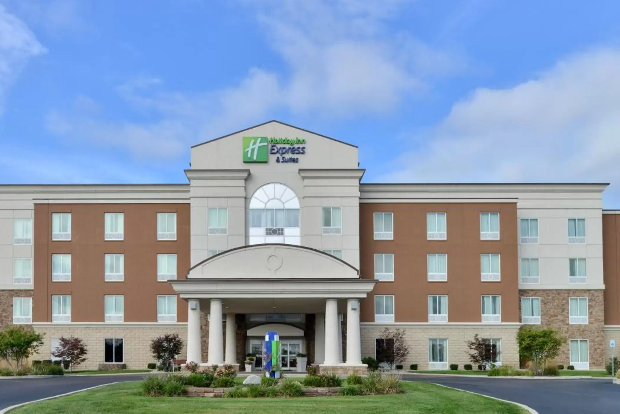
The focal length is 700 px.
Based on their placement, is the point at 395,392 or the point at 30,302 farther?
the point at 30,302

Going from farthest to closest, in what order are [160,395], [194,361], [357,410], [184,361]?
1. [184,361]
2. [194,361]
3. [160,395]
4. [357,410]

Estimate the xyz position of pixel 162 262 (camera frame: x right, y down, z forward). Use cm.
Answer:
(-1046, 395, 4900)

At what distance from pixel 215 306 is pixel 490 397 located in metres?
16.3

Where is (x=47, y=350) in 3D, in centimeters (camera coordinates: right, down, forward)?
(-1819, 993, 4752)

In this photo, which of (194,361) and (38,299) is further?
(38,299)

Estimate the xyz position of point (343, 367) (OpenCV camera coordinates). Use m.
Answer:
(1.66, 7.83, 33.74)

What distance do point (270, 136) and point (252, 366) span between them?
16278 millimetres

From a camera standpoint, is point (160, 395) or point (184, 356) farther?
point (184, 356)

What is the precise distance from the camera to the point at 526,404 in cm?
2125

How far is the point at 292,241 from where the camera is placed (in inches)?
1859

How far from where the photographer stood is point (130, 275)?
48742 mm

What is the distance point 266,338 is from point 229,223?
2094 cm

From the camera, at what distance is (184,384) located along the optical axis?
2207 cm

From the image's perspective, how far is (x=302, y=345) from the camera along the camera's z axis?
46.8m

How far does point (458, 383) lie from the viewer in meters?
32.0

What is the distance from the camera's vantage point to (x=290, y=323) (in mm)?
46747

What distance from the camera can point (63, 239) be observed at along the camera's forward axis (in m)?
49.0

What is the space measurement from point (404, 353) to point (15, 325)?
27.5m

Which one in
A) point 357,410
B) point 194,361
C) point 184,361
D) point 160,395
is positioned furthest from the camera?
point 184,361

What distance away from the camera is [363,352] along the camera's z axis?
4706cm

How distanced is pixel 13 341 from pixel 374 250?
24.2m

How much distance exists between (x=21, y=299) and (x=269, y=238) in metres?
18.8
